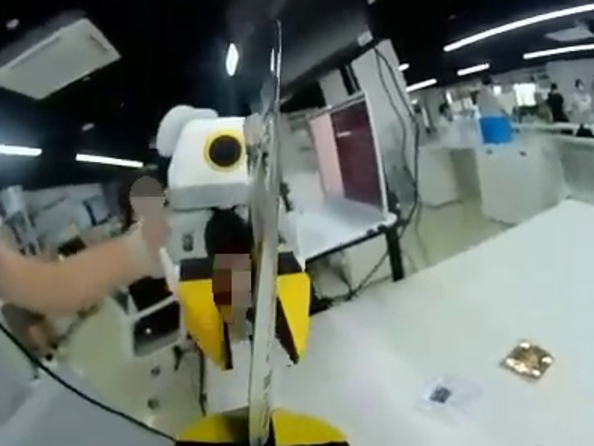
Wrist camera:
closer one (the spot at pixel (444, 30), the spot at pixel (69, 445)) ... the spot at pixel (69, 445)
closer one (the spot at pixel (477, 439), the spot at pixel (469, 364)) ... the spot at pixel (477, 439)
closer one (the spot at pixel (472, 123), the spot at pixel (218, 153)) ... the spot at pixel (218, 153)
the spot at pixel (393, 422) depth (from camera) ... 0.30 m
